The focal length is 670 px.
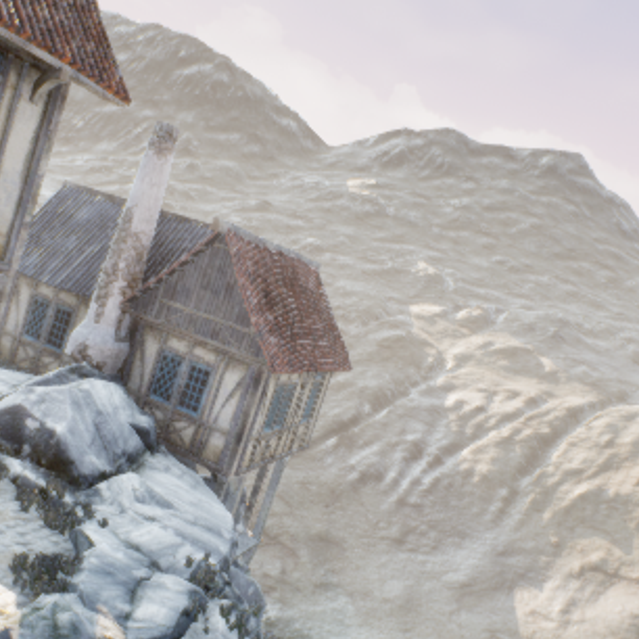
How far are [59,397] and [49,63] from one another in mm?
7185

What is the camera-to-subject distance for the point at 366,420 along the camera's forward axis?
1878 inches

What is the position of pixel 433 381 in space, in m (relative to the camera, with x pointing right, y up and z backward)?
(8.97, -5.14, -55.45)

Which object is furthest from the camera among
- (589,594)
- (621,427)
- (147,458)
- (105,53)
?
(621,427)

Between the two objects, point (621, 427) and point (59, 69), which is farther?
point (621, 427)

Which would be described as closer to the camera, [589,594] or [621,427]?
[589,594]

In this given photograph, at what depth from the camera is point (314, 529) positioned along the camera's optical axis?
36.7 metres

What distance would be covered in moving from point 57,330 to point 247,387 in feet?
21.8

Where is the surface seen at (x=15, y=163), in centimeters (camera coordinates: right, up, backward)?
(-434, 219, -917)

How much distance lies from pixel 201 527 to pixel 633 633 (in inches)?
1151

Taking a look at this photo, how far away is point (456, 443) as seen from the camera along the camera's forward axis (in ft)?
152

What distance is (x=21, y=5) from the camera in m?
8.55

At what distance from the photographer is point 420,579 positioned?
35.0 m

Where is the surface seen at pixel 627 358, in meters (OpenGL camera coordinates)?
(30.67, -4.09, -70.82)

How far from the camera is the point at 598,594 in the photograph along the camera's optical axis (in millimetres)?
35773

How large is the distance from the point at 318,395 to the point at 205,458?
584 cm

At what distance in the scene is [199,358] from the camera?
17104mm

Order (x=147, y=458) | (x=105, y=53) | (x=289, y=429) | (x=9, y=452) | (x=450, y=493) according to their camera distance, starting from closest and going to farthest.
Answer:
(x=105, y=53), (x=9, y=452), (x=147, y=458), (x=289, y=429), (x=450, y=493)

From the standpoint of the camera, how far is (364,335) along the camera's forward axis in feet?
195

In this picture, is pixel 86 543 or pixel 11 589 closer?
pixel 11 589

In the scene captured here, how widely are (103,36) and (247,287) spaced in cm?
740

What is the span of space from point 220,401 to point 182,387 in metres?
1.15

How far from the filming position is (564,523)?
40.7 meters
